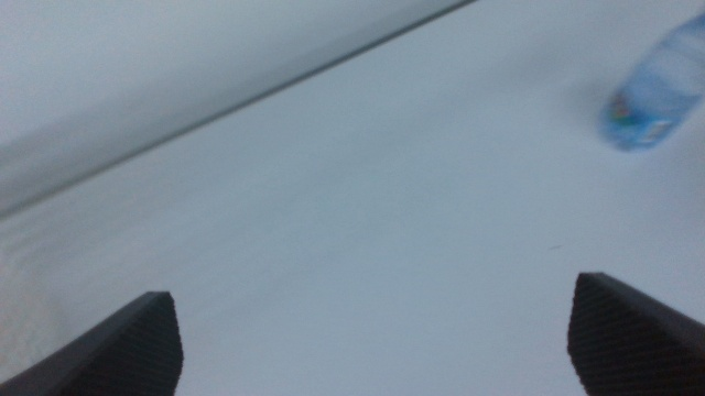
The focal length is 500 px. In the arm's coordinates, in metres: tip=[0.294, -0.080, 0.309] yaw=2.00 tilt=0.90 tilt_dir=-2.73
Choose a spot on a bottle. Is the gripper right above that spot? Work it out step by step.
Bottle: at (655, 92)
Spot straight below the gripper: below the picture
Gap right in the picture ≈ 0.266 m
Gap up in the picture ≈ 0.253 m
Picture right, in the arm's axes = (cos(yaw), sin(yaw)) = (cos(2.00), sin(2.00)) = (-0.416, 0.909)
Picture up, in the arm's axes = (-sin(yaw), cos(yaw)) = (-0.909, -0.416)
Move = gap right · picture right + gap up · picture up = 0.266 · (-0.416, 0.909) + 0.253 · (-0.909, -0.416) = (-0.341, 0.137) m
Target = tip + move = (0.294, -0.080) + (-0.341, 0.137) = (-0.047, 0.057) m
Length of the move = √((-0.341)² + 0.137²) = 0.367 m
Lined up (within 0.02 m)? 0.367 ≥ 0.02, so no
